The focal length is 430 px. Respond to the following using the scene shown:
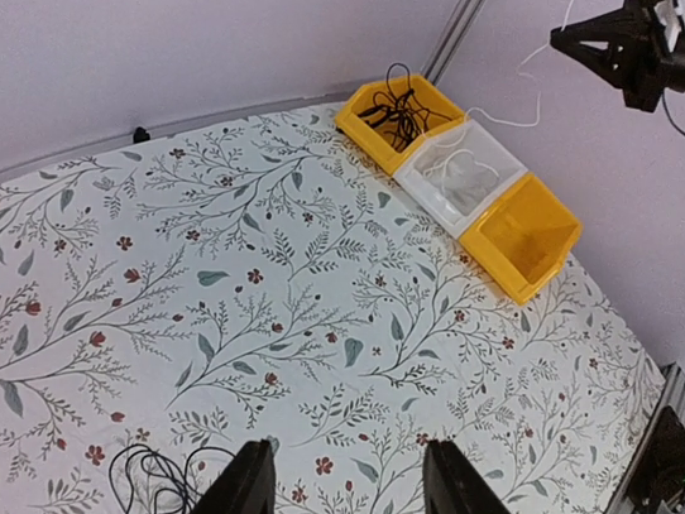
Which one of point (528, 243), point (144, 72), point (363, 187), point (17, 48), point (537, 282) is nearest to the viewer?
point (17, 48)

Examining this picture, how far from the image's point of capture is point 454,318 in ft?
1.627

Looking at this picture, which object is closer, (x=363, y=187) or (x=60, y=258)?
(x=60, y=258)

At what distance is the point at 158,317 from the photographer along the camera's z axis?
378 millimetres

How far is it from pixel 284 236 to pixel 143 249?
0.515ft

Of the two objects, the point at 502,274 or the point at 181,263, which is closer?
the point at 181,263

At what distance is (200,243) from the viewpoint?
43.9cm

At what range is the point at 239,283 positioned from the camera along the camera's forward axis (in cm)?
42.9

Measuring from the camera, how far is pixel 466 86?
769mm

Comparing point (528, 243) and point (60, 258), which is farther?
point (528, 243)

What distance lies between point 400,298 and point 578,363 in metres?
0.281

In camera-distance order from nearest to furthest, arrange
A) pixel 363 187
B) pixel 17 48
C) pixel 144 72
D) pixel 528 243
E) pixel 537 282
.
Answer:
pixel 17 48
pixel 144 72
pixel 537 282
pixel 363 187
pixel 528 243

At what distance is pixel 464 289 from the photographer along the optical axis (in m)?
0.526

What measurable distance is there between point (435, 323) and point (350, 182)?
0.217 meters

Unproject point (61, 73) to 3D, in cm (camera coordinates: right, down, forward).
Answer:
(-31.1, -19.8, 37.5)

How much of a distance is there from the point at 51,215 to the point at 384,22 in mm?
559

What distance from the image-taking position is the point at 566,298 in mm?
588

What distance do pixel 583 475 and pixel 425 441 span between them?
0.750 ft

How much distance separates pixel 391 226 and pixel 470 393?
229 mm

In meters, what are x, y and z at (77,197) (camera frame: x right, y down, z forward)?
(-0.293, -0.063, 0.412)

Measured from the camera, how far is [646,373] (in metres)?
0.562

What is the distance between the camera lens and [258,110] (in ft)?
2.001

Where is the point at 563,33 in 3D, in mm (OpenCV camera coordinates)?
(196, -197, 312)
